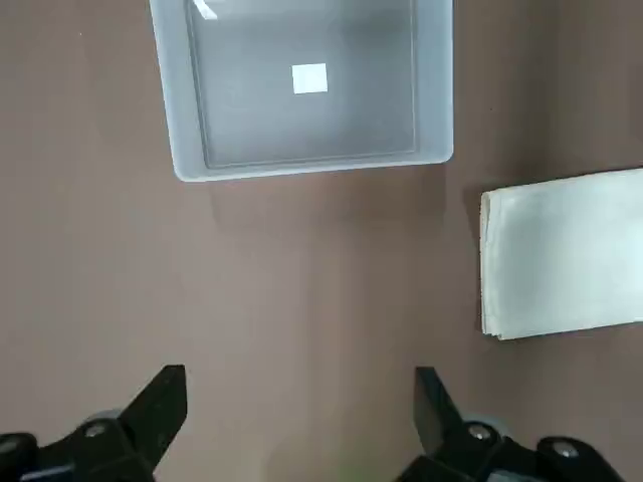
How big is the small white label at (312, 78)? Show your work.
Actual size ≈ 4.5 cm
Endpoints: (294, 80), (327, 77)
Size in the image = √((327 - 294)² + (80 - 77)²) = 33 px
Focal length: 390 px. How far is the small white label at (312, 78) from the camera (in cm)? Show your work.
Distance = focal length · actual size / size in the image = 390 · 4.5 / 33 = 53.2 cm
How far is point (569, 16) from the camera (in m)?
0.52
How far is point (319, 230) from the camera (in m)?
0.57
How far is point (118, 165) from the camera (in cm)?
53.3
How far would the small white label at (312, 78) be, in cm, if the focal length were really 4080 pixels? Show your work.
Distance = focal length · actual size / size in the image = 4080 · 4.5 / 33 = 556.4 cm
